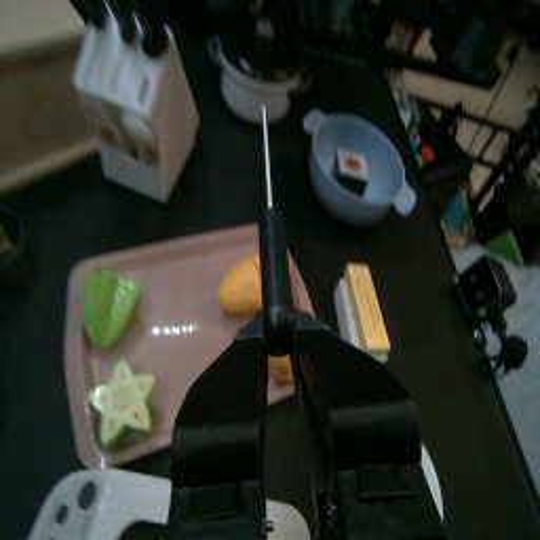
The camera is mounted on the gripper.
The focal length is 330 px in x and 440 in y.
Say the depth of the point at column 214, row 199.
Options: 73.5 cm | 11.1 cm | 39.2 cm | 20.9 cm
39.2 cm

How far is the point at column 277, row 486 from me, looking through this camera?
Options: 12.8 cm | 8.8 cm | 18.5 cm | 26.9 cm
26.9 cm

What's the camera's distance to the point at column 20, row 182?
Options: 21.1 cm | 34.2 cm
34.2 cm

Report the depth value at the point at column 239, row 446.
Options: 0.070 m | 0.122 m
0.070 m

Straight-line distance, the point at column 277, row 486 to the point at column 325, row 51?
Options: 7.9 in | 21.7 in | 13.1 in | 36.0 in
21.7 in

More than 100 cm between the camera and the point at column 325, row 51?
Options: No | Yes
No

